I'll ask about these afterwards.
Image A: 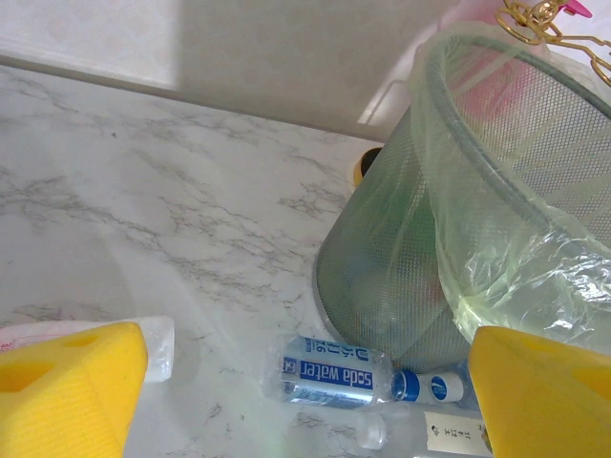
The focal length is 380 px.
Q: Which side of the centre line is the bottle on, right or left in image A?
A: Right.
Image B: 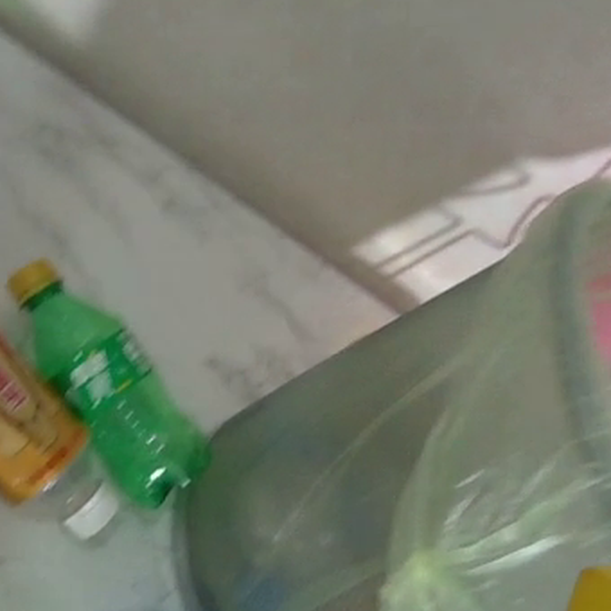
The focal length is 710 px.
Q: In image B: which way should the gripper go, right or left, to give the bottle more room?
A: Right.
